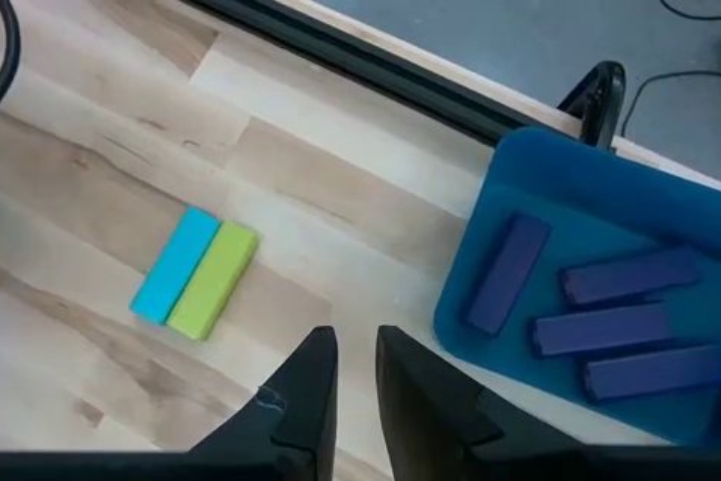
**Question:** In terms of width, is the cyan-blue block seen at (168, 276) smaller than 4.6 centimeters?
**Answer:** yep

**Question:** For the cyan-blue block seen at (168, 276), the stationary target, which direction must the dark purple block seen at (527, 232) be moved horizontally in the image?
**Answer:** left

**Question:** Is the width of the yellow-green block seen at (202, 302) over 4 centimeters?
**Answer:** nope

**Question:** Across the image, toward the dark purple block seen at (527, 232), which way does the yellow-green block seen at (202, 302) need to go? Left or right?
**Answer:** right

